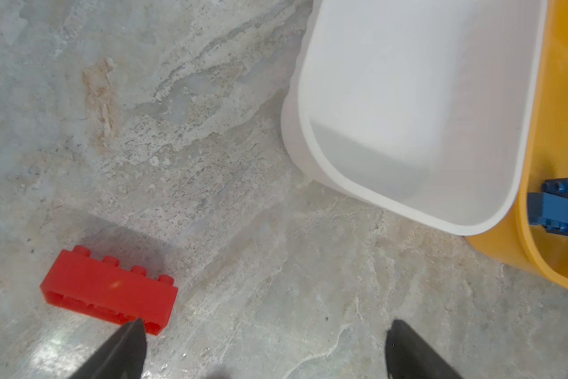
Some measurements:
> What lateral direction in this image must the white translucent plastic tub at (x=408, y=103) travel to become aligned with the gripper?
Left
> Looking at this image, would you say the long glossy red plastic brick at (x=88, y=286) sits more than 7 cm from the gripper's fingertips in a direct line?
Yes
> vertically in the picture, does the white translucent plastic tub at (x=408, y=103) go down or up to reach the long glossy red plastic brick at (x=88, y=286)?
Down
> Would the gripper's fingertips pass the white translucent plastic tub at (x=408, y=103) on a forward move of 30 cm?
Yes
